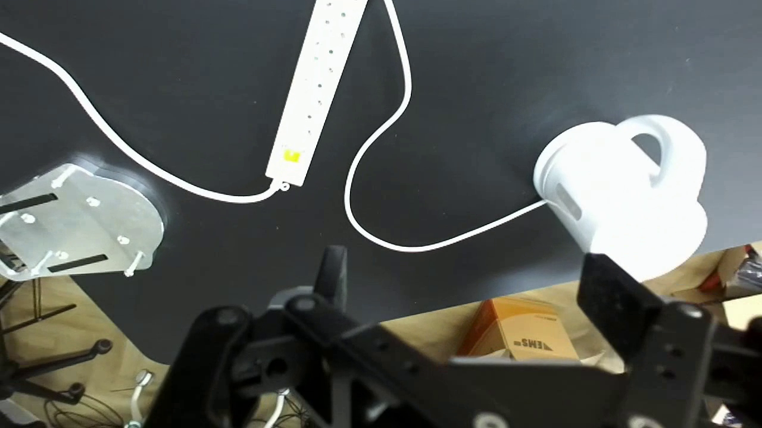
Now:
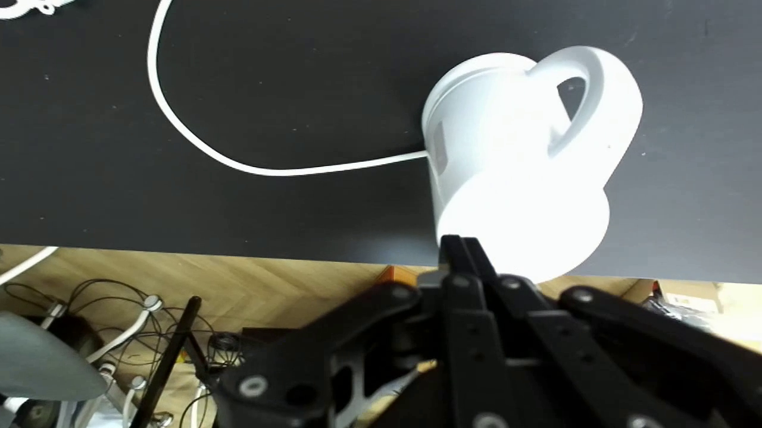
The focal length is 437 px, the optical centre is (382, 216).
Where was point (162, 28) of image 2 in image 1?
[354, 173]
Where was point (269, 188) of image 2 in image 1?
[429, 258]
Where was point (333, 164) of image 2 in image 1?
[474, 229]
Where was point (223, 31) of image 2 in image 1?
[393, 166]
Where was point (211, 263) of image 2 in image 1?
hidden
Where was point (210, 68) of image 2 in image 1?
[385, 190]
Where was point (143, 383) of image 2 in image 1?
out of view
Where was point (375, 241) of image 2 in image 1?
[512, 276]
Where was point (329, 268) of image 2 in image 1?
[432, 314]
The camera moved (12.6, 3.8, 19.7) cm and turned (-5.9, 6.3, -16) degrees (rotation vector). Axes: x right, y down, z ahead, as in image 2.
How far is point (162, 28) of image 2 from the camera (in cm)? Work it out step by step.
In image 1: (354, 173)
Lens distortion: small
Without the rotation = (354, 173) rotated by (5.9, -6.3, 16) degrees = (325, 114)
Shift in x = 325 - 162 = 163 px
Pixels from centre = 325 - 382 = -57 px
Depth = (focal length * move right - pixels from centre * move ahead) / shift = (437 * 12.6 - (-57) * 19.7) / 163 = (5506.2 - (-1122.9)) / 163 = 6629.1 / 163 = 40.7 cm
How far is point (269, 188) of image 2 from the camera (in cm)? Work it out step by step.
In image 1: (429, 258)
Lens distortion: small
Without the rotation = (429, 258) rotated by (5.9, -6.3, 16) degrees = (374, 218)
Shift in x = 374 - 269 = 105 px
Pixels from centre = 374 - 382 = -8 px
Depth = (focal length * move right - pixels from centre * move ahead) / shift = (437 * 12.6 - (-8) * 19.7) / 105 = (5506.2 - (-157.6)) / 105 = 5663.8 / 105 = 53.9 cm
